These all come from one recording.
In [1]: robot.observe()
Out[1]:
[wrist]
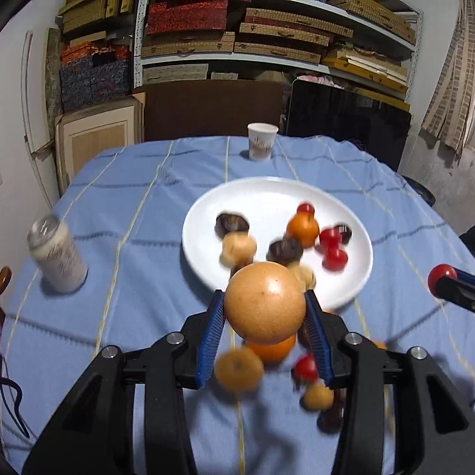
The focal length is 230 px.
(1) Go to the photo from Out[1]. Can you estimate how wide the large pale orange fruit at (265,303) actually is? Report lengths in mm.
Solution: About 41 millimetres.
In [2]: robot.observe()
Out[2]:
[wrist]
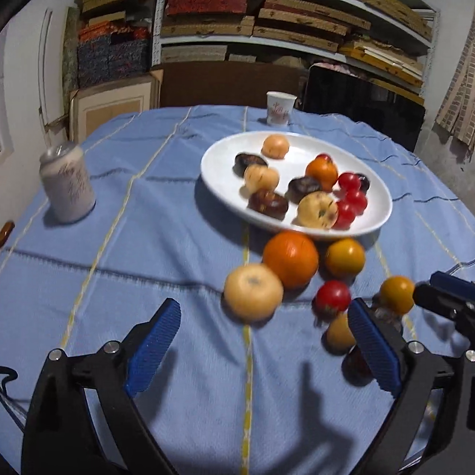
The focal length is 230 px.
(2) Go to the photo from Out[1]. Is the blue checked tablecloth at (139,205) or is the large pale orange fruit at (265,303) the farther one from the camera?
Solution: I think the blue checked tablecloth.
